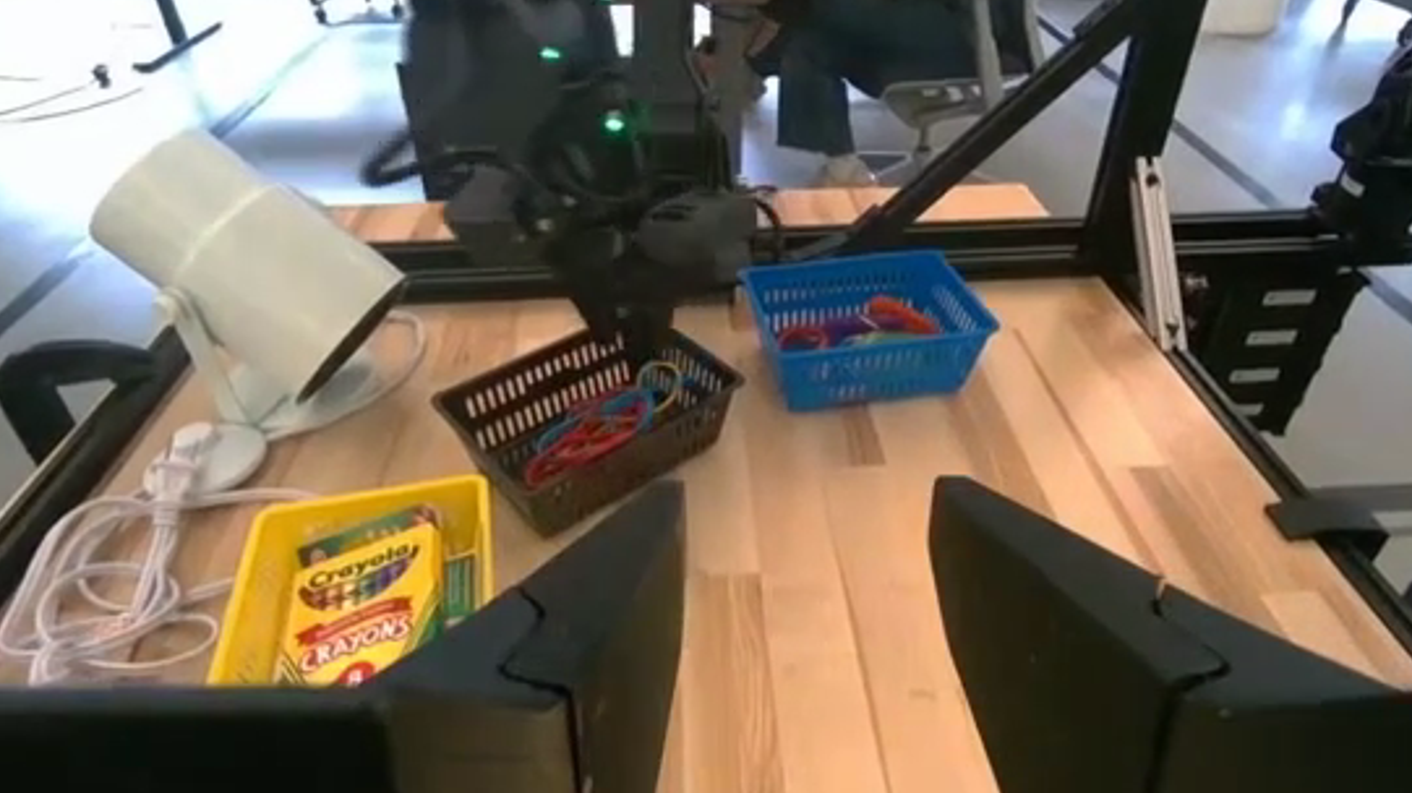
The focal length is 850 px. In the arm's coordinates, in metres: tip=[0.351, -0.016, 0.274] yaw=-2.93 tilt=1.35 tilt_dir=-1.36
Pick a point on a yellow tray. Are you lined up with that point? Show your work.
Yellow tray: at (293, 525)
Where the gripper would land if lowered straight down: below the image
Error right in the image ≈ -0.243 m
Error up in the image ≈ 0.233 m
Image right, in the arm's axes = (cos(yaw), sin(yaw)) = (cos(-2.93), sin(-2.93)) = (-0.978, -0.210)
Image up, in the arm's axes = (-sin(yaw), cos(yaw)) = (0.210, -0.978)
Move = error right × image right + error up × image up = -0.243 × (-0.978, -0.210) + 0.233 × (0.210, -0.978) = (0.287, -0.177) m
New position = tip + move = (0.351, -0.016) + (0.287, -0.177) = (0.638, -0.193) m
Distance to move = √(0.287² + (-0.177)²) = 0.337 m
Lined up (within 0.02 m)? 0.337 ≥ 0.02, so no
